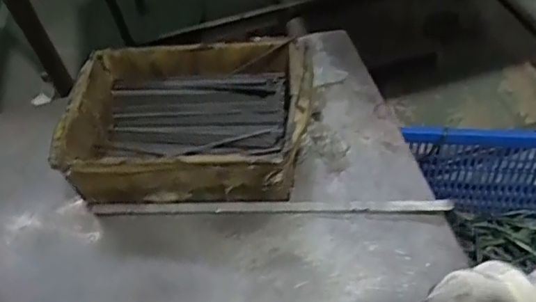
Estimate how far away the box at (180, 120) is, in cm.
55.6
